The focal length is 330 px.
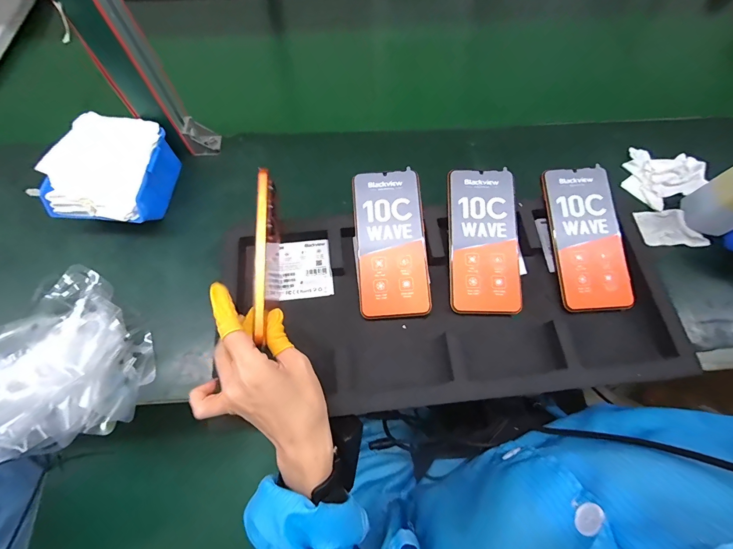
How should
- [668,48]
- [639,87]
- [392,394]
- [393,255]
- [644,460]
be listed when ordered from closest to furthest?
[644,460] < [392,394] < [393,255] < [668,48] < [639,87]

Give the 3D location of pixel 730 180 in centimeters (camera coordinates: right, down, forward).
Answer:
(43.9, -11.4, 40.3)

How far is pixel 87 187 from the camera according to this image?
0.410m

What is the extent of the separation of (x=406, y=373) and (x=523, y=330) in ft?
0.443

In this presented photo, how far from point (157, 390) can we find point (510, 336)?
1.314 feet

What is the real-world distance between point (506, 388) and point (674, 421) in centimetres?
13.4

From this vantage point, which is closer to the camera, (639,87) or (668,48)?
(668,48)

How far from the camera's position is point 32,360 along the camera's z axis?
1.225ft

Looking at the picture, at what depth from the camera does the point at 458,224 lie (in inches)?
15.19

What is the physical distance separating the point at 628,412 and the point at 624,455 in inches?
3.73

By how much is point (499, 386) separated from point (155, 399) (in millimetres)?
374

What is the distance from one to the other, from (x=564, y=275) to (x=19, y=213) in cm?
71.0

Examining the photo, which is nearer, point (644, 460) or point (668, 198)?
point (644, 460)

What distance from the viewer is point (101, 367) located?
0.368 m

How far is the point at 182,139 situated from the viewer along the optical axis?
1.547 feet

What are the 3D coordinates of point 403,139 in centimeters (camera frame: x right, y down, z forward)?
(5.7, -20.7, 51.4)

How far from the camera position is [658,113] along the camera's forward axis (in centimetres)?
124.9

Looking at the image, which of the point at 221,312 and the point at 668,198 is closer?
the point at 221,312

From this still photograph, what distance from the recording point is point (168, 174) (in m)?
0.460

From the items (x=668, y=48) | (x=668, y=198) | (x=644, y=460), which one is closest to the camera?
(x=644, y=460)

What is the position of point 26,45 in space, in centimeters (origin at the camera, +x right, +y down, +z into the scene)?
(-58.9, -39.8, 58.0)

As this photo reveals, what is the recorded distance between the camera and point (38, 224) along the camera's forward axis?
1.492 feet

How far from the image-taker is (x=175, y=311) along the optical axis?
418 millimetres
